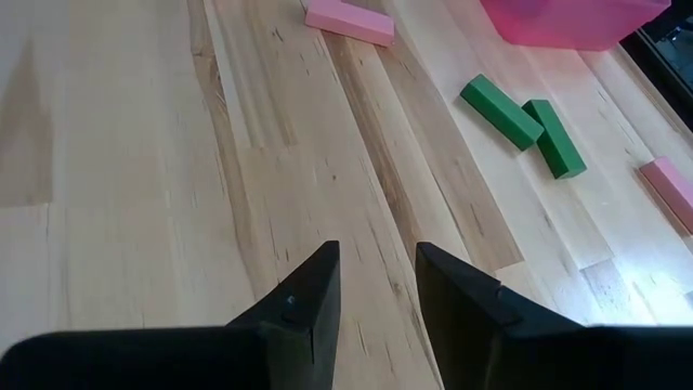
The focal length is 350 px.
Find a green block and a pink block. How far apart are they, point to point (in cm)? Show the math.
Green block: pixel (482, 93), depth: about 29.7 cm
Pink block: pixel (669, 183), depth: about 32.1 cm
Gap across the image: about 19.6 cm
Depth gap = 32.1 - 29.7 = 2.4 cm
Distance = sqrt(gap across the image^2 + depth gap^2) = sqrt(19.6^2 + 2.4^2) = 19.7 cm
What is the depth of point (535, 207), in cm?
27.5
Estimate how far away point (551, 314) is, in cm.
6.5
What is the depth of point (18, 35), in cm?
21.3
